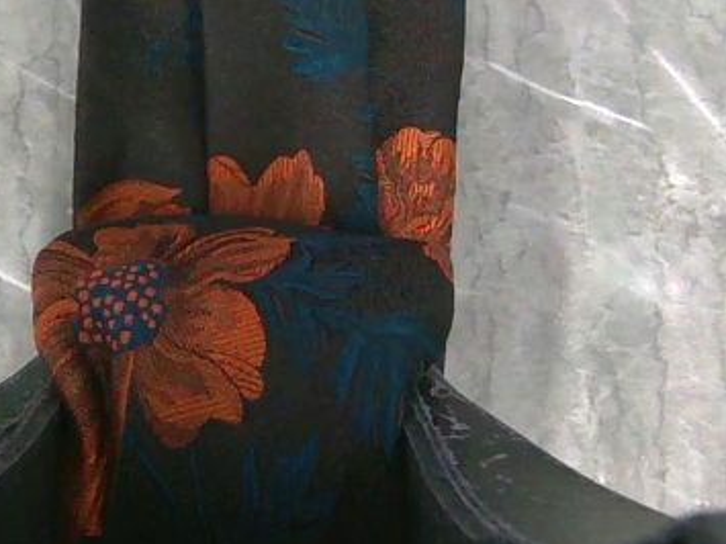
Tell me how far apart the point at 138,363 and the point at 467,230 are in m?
0.078

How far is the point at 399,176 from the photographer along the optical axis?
154 mm

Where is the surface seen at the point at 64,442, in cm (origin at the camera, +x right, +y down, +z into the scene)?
(-3.7, 2.1, 10.6)

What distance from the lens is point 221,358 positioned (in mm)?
103

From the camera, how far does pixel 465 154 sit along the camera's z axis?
164 mm

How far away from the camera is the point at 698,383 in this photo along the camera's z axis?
0.540ft

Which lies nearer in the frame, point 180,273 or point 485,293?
point 180,273

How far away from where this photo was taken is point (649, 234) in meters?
0.166

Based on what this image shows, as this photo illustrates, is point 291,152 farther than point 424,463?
Yes

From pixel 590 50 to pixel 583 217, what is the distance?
0.032 meters

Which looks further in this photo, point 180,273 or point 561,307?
point 561,307

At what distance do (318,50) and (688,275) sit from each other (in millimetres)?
78

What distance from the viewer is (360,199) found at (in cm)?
15.1

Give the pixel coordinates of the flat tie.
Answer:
(266, 23)

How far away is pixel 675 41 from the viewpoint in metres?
0.170

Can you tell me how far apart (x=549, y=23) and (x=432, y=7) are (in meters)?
0.025

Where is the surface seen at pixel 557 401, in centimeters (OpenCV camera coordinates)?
(3.4, 2.3, 16.2)

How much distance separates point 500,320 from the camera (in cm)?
16.2
